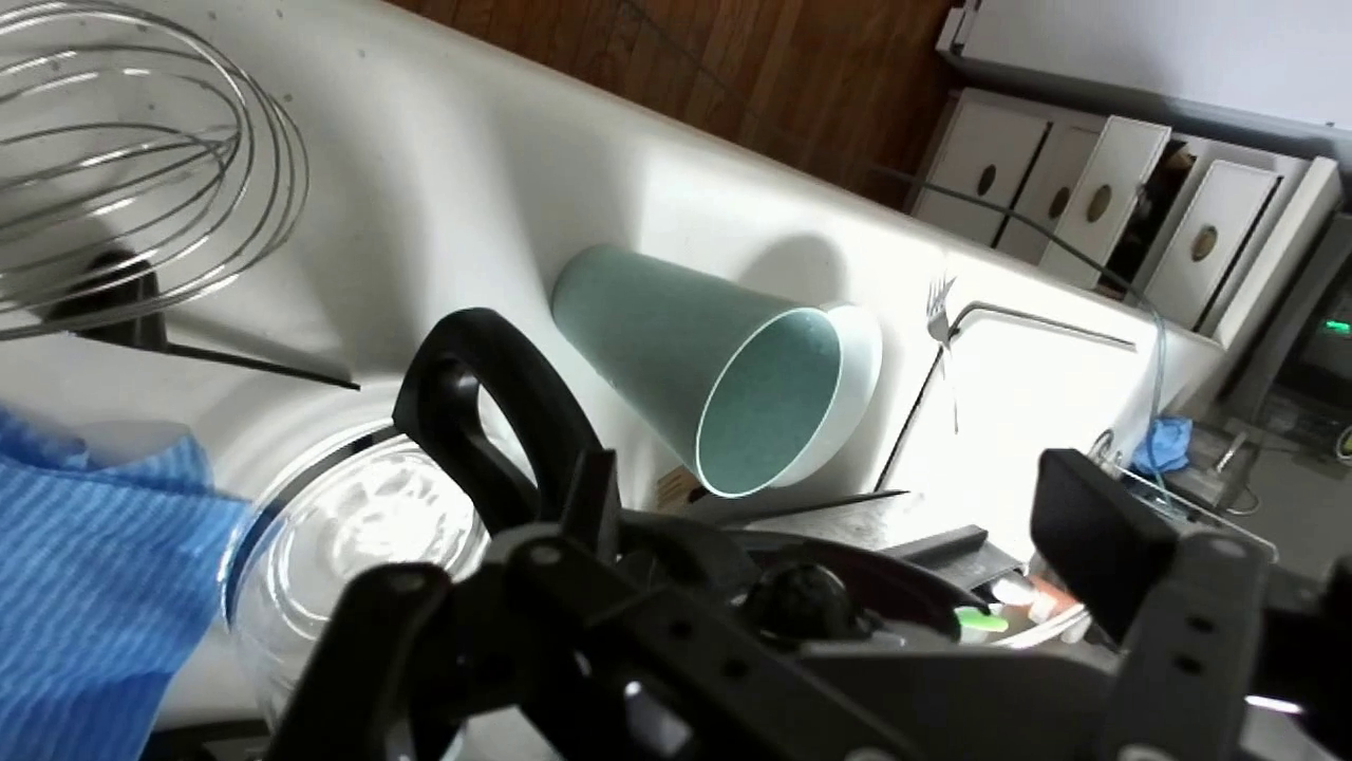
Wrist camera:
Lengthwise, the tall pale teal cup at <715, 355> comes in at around 12.9 cm.
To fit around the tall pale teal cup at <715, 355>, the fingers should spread 7.2 cm.
